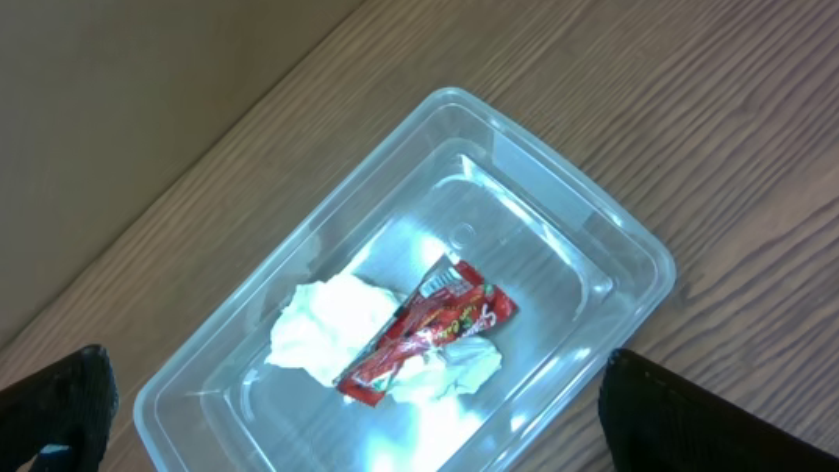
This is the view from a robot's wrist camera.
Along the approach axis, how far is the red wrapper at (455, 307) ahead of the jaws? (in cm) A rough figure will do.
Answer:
22 centimetres
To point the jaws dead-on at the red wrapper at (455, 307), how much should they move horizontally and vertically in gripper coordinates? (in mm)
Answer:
Right by 70 millimetres / down by 156 millimetres
